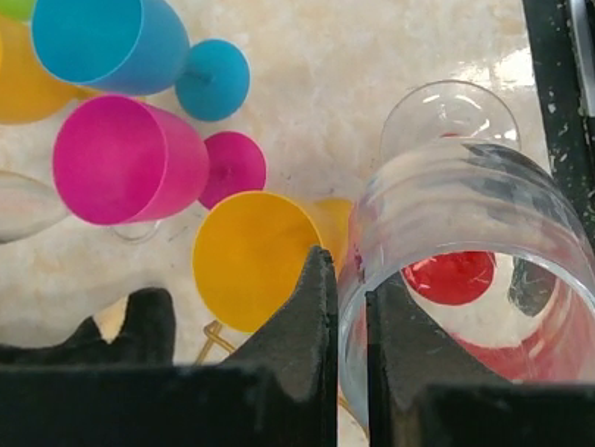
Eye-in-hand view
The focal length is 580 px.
The point at (382, 368) vs the point at (47, 97): is the first one nearer the camera?
yes

Figure out whether the point at (22, 250) or the point at (119, 209) is nearer the camera.
Closer: the point at (119, 209)

distance from camera to the point at (507, 91)? Answer in cm.
43.8 cm from the camera.

Is the point at (35, 6) nearer to the camera than the point at (594, 291), or the other way round?
The point at (594, 291).

